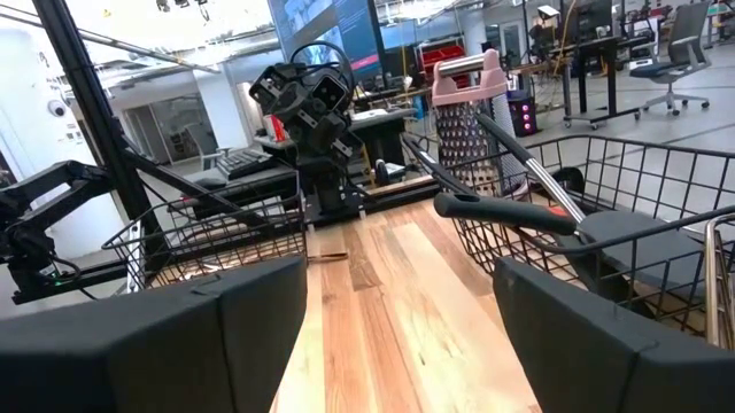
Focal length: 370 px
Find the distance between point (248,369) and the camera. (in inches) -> around 2.6 inches
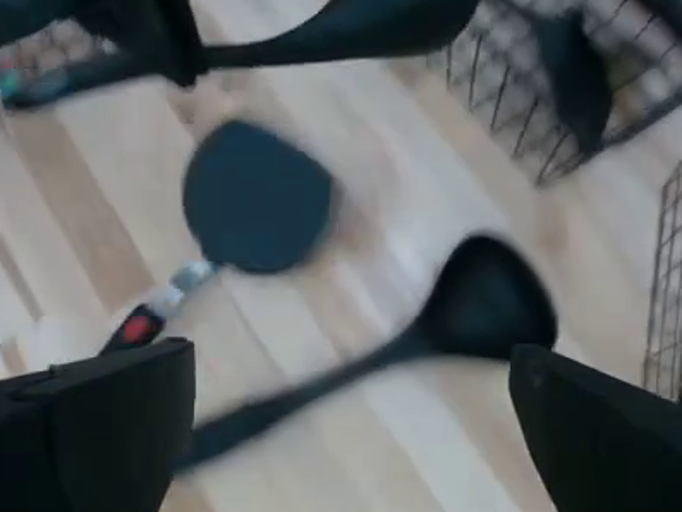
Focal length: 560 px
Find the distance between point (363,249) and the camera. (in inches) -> around 17.8 inches
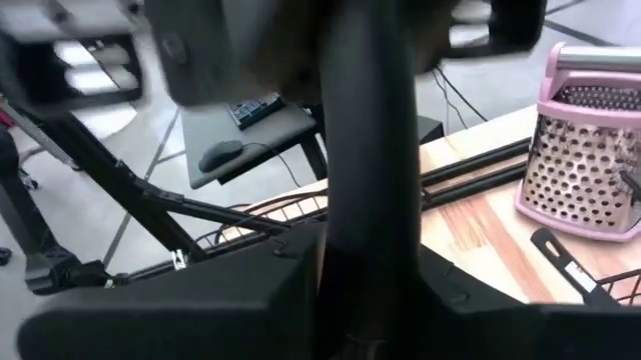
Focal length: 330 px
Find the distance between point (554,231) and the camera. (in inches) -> around 19.1 inches
